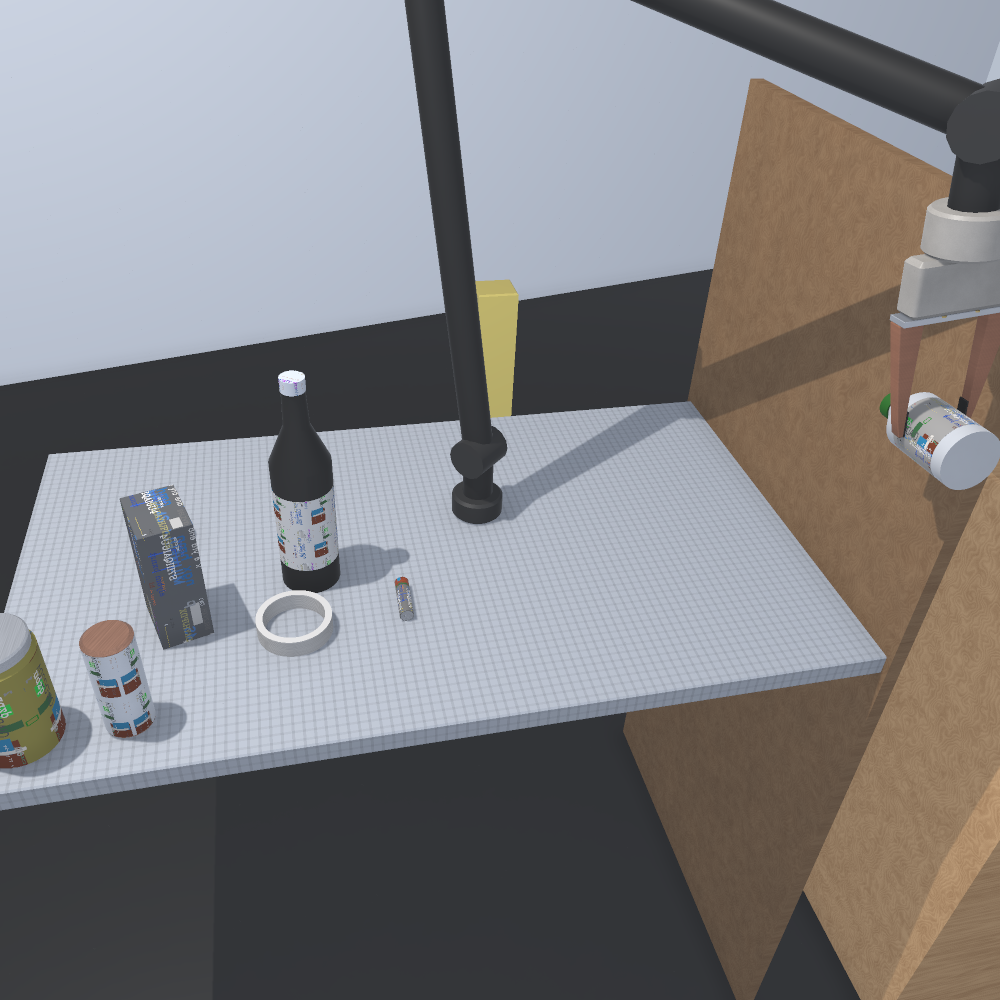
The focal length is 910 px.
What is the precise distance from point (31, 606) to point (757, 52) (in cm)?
103.8

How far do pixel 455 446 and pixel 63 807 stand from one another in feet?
4.416

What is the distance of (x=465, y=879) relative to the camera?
6.168 feet

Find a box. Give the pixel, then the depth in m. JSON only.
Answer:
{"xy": [168, 565], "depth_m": 1.040}

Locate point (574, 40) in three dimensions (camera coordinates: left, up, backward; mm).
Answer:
(-293, 1809, -3591)

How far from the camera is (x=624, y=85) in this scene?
3796mm

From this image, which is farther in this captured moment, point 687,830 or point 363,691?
point 687,830

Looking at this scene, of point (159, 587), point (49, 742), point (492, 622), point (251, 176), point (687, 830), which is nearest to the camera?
point (49, 742)

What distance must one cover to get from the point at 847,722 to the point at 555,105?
3122mm

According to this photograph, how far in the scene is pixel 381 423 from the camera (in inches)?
128.78

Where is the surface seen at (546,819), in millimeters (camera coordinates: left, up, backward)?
(-102, -701, -2002)

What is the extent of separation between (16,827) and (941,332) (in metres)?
1.973

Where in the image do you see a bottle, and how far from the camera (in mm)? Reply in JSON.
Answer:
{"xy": [303, 495], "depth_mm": 1100}

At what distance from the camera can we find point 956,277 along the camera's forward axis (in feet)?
2.677

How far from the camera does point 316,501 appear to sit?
1.113m

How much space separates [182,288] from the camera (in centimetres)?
345.4

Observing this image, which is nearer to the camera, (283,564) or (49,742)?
(49,742)

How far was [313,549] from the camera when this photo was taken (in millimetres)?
1152

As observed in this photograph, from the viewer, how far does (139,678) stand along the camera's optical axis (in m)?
0.965
